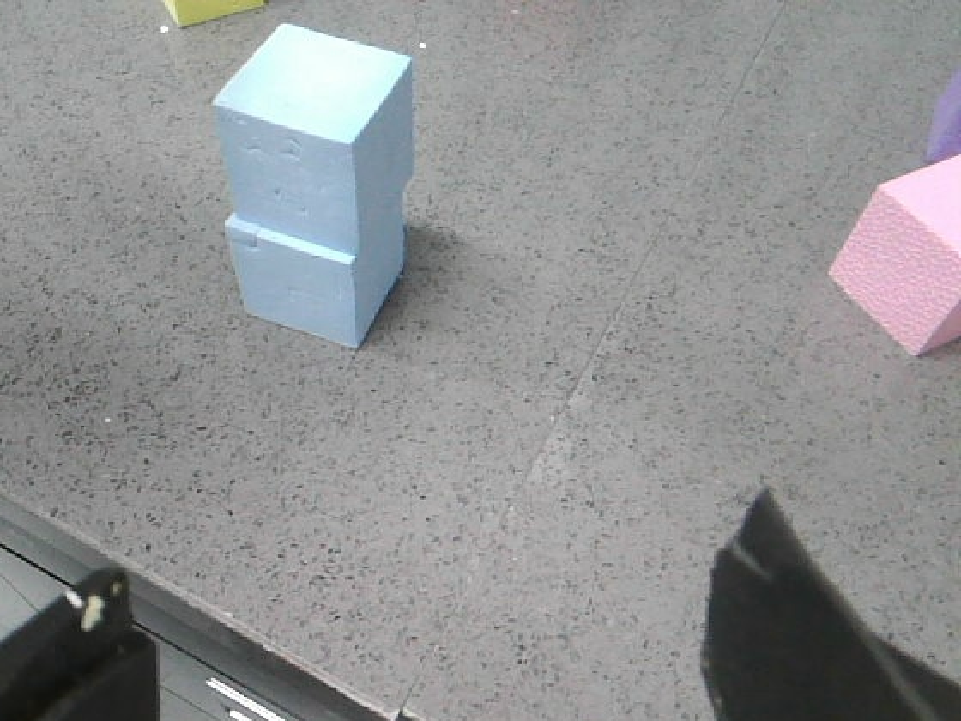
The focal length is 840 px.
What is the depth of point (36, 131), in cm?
49.4
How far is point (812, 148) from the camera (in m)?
0.489
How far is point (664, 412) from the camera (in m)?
0.384
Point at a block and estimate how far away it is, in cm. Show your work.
Pixel: (898, 265)
Opposite edges: (895, 179), (895, 339)
Size in the image = 339 - 179 = 160 px
Physical size ≈ 7.5 cm
Depth = focal length * physical size / size in the image = 840 * 7.5 / 160 = 39.4 cm
